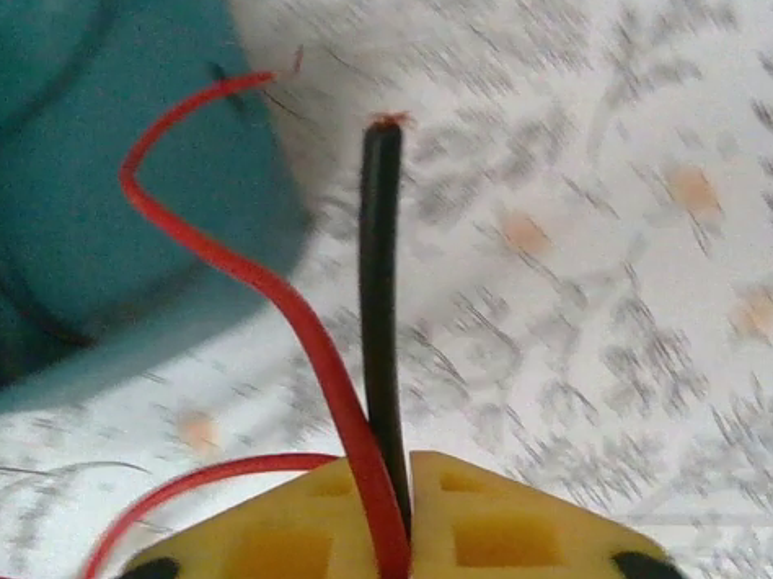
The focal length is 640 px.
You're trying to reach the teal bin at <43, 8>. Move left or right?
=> That's left.
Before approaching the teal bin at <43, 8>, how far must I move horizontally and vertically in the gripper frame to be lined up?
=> Shift 16.3 cm left and 4.7 cm up.
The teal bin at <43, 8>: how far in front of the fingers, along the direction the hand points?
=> That'd be 25.2 cm.
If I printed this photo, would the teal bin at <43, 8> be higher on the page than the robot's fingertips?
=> Yes.
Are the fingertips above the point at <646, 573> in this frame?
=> Yes.
